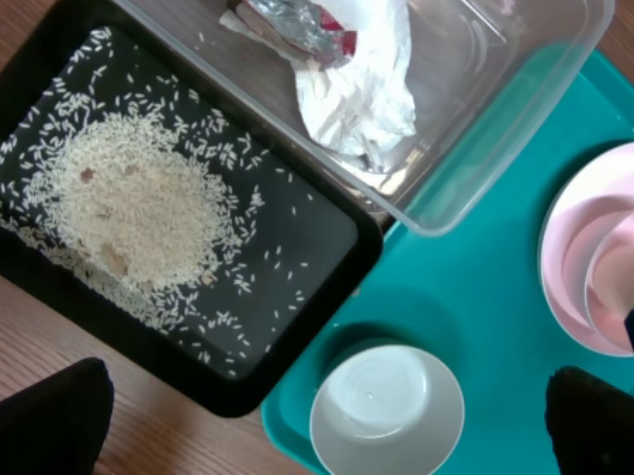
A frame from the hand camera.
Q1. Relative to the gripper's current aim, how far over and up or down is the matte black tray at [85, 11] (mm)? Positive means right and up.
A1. [-173, 66]

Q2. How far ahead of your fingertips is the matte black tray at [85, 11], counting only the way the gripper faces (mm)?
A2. 278

